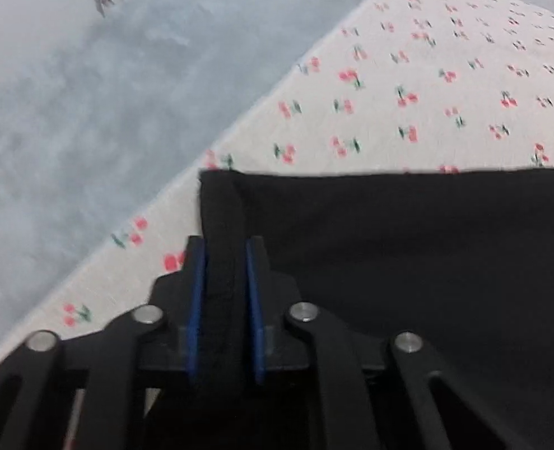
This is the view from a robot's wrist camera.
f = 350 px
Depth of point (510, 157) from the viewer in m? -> 0.16 meters
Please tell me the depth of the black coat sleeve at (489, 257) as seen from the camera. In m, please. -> 0.12 meters
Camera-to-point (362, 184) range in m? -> 0.15 meters
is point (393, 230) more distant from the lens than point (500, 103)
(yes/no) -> no
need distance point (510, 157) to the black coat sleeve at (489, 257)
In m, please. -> 0.08 meters
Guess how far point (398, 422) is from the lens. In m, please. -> 0.06 meters
